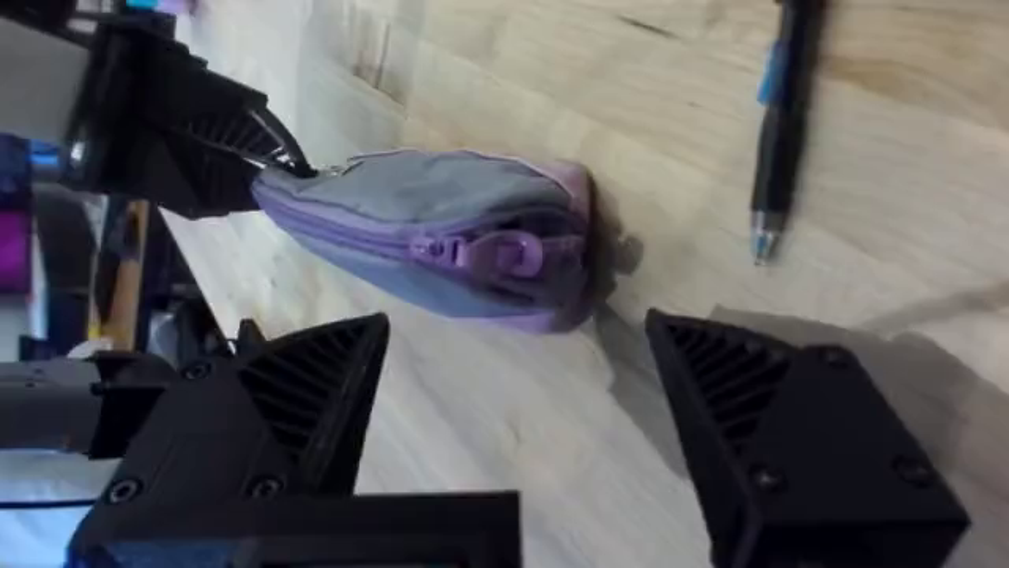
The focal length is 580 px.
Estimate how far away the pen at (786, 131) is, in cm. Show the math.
Real size ≈ 1.5 cm
Edges: (762, 127), (804, 134)
Size in the image = sqrt((804 - 762)^2 + (134 - 127)^2) = 43 px
Distance = focal length * real size / size in the image = 580 * 1.5 / 43 = 20.2 cm
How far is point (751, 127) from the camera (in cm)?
21.6
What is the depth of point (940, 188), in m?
0.173
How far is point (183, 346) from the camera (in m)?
2.470
